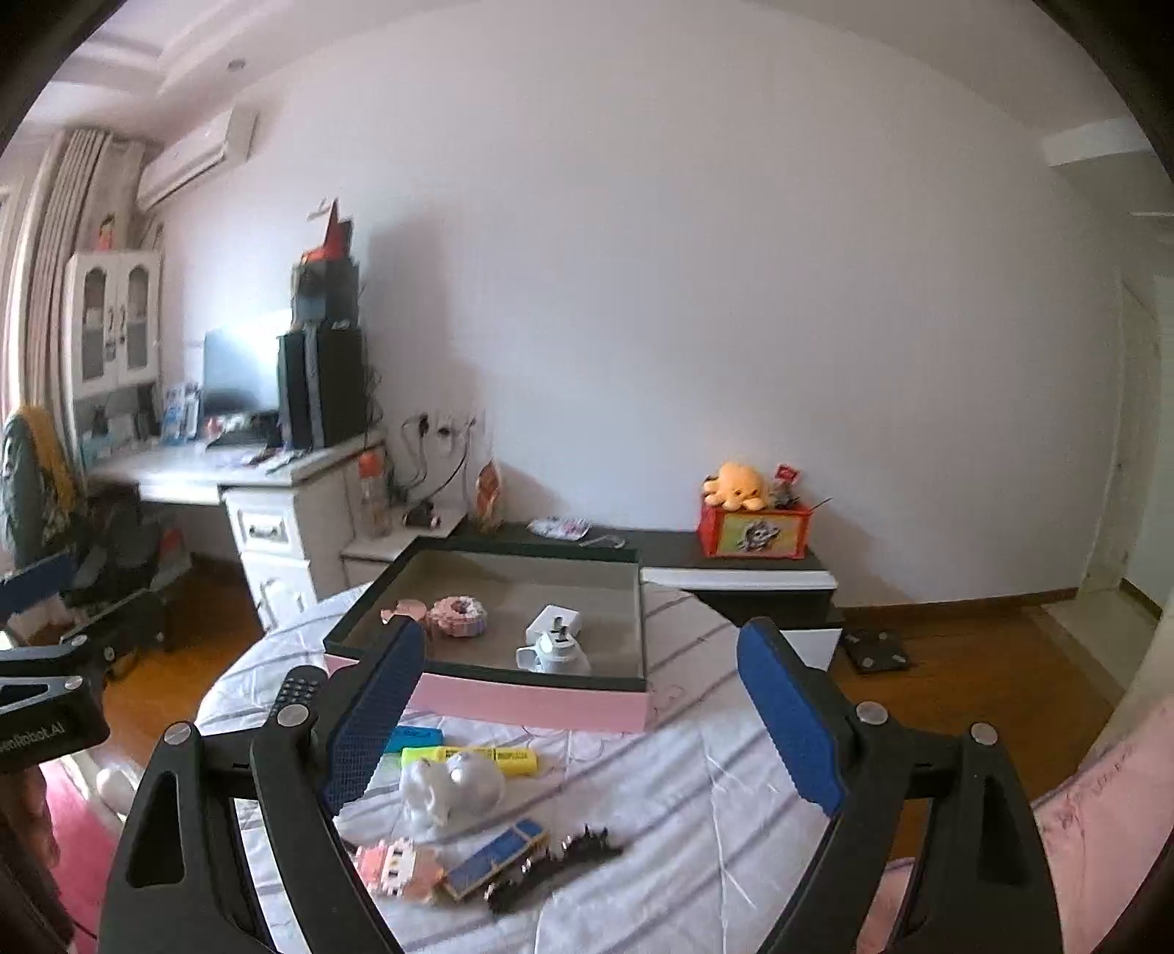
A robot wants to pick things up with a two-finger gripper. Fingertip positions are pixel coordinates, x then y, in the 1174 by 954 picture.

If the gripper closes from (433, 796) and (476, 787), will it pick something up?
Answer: No

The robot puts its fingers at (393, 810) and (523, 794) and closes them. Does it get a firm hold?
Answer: Yes

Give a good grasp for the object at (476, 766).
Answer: [[394, 804], [514, 776]]

